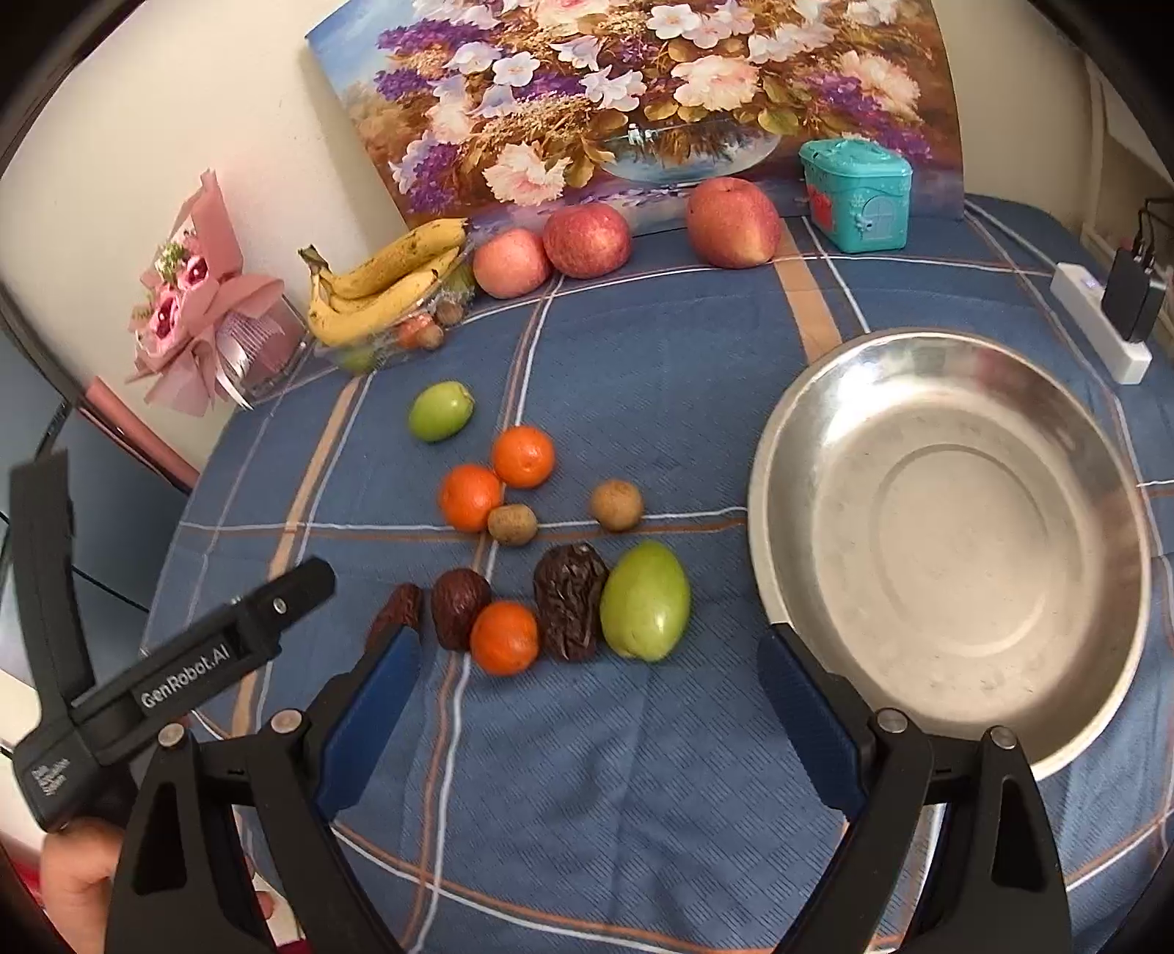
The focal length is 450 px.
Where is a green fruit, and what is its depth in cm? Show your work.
Position in the image: (646, 591)
Opposite edges: (628, 657), (665, 546)
Apparent span = sqrt((665 - 628)^2 + (657 - 546)^2) = 117 px
Actual span: about 5.1 cm
Depth = focal length * actual span / apparent span = 450 * 5.1 / 117 = 19.6 cm
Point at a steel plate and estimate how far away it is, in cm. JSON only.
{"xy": [947, 528], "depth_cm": 17.0}
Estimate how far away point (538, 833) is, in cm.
17.0
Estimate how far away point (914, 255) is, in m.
0.257
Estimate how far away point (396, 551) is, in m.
0.289
